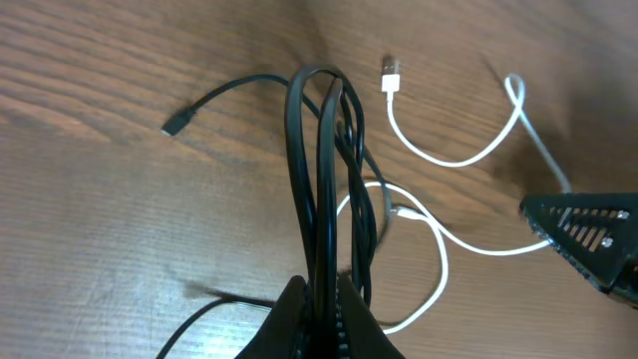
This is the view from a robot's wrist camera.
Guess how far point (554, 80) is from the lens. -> 13.4 inches
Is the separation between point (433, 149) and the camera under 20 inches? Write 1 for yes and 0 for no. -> 1
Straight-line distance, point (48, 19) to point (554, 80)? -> 17.8 inches
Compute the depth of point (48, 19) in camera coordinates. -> 8.7 inches
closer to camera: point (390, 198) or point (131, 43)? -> point (131, 43)
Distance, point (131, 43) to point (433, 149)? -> 10.3 inches
